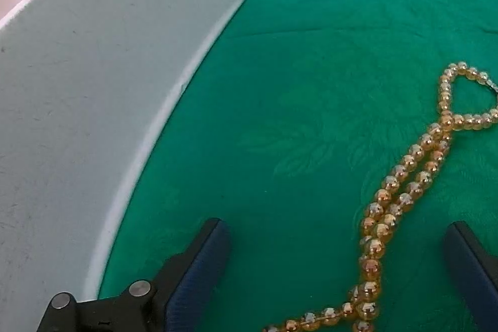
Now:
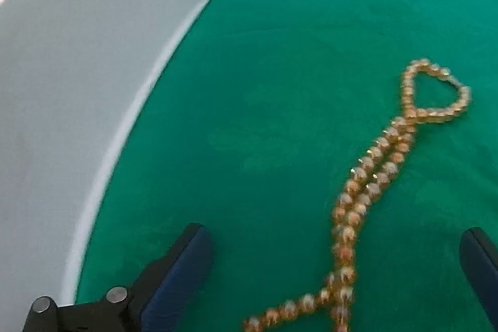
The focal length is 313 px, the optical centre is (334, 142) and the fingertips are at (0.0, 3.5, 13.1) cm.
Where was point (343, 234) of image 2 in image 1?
[371, 246]
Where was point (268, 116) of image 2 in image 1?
[301, 120]
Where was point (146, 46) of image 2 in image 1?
[176, 49]
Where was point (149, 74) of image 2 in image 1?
[181, 76]
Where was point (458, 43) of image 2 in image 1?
[496, 45]
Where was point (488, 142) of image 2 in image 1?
out of view
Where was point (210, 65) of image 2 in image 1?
[242, 67]
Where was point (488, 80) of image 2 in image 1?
out of view
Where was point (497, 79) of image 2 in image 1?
out of view
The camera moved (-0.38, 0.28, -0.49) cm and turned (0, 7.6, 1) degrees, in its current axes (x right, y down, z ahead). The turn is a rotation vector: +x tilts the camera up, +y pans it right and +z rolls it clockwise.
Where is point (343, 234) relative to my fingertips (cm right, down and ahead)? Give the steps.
Same point in image 1: (371, 246)
Lens distortion: too large to triangulate
Depth ≈ 12.0 cm
Right of the camera = (x − centre x) × depth / focal length = (343 − 334) × 12.0 / 313 = 0.3 cm
Down from the camera = (y − centre y) × depth / focal length = (234 − 142) × 12.0 / 313 = 3.5 cm
Offset = (right, down, depth) − fingertips = (0.3, 3.5, 12.0) − (0.0, 3.5, 13.1) = (0.3, 0.0, -1.1) cm
Would closing now pinch that exact spot? yes
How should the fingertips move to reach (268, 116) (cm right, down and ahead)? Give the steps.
Same point in image 1: (301, 120)
Lens distortion: too large to triangulate
Depth ≈ 15.6 cm
Right of the camera = (x − centre x) × depth / focal length = (268 − 334) × 15.6 / 313 = -3.3 cm
Down from the camera = (y − centre y) × depth / focal length = (116 − 142) × 15.6 / 313 = -1.3 cm
Offset = (right, down, depth) − fingertips = (-3.3, -1.3, 15.6) − (0.0, 3.5, 13.1) = (-3.3, -4.8, 2.5) cm
Would closing now pinch that exact spot? no
